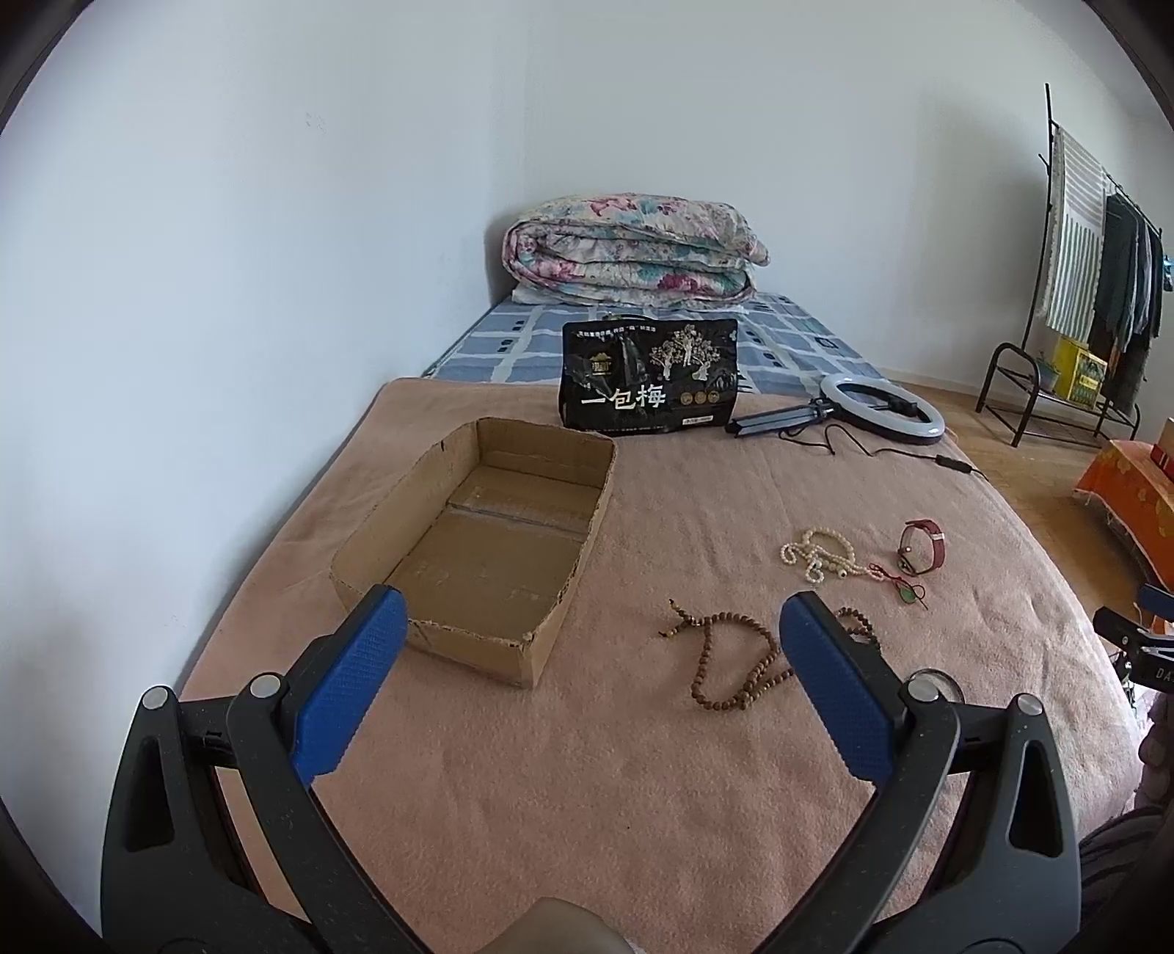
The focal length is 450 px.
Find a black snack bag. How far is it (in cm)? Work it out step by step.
Location: (633, 376)
Edge pixels: (648, 318), (648, 432)
Apparent size = 432 − 318 = 114 px
Actual size ≈ 14.7 cm
Distance from the camera = focal length × actual size ÷ apparent size = 450 × 14.7 ÷ 114 = 58.0 cm
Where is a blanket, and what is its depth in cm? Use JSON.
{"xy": [613, 249], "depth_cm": 114.4}
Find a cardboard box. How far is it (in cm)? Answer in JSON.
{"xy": [483, 534], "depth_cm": 41.5}
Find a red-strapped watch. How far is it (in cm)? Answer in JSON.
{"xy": [910, 558], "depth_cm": 38.8}
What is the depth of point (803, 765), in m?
0.229
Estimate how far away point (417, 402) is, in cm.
64.1
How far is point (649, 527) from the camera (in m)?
0.441
